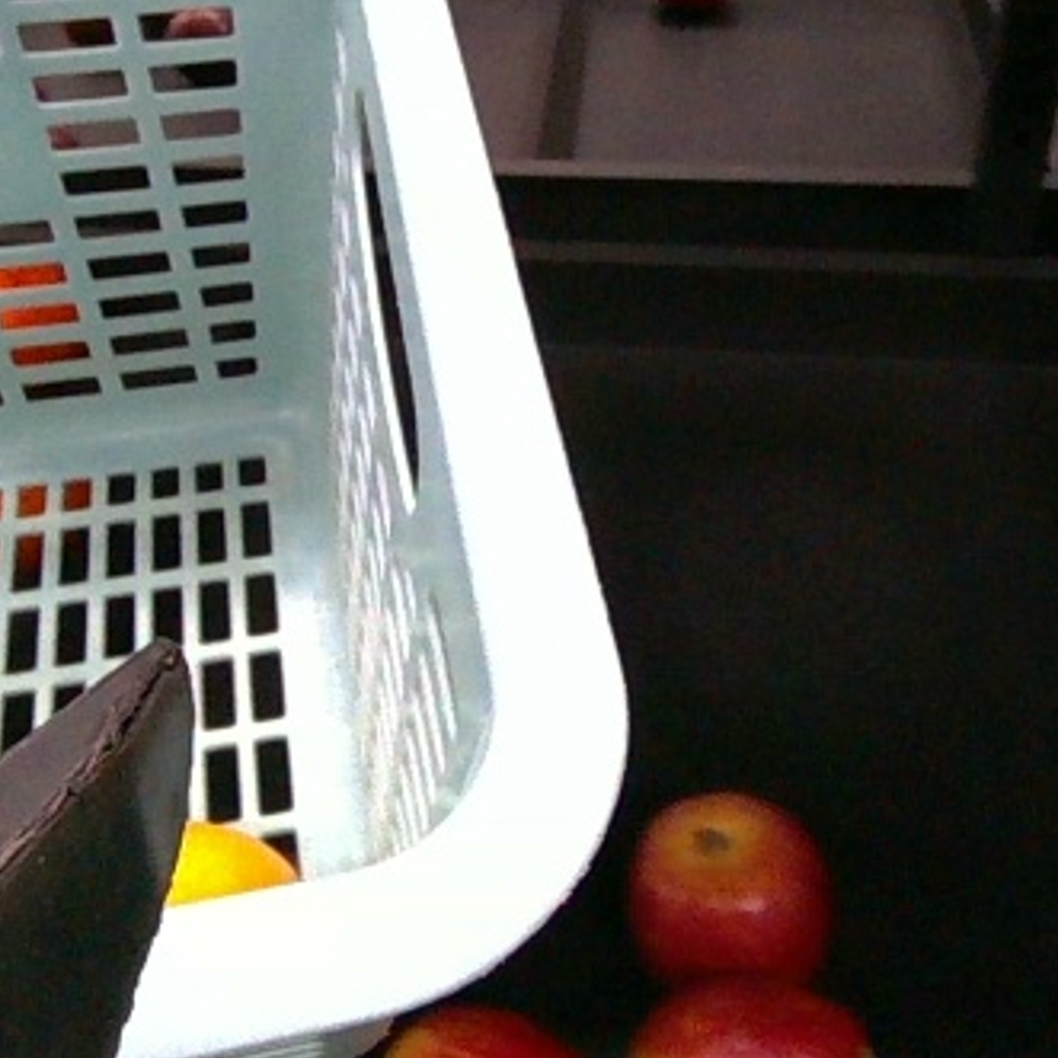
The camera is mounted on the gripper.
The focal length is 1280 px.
The red apple seen at 730,893 appears at a camera distance of 17.4 in.
The span of the red apple seen at 730,893 from edge to edge is 2.4 in.
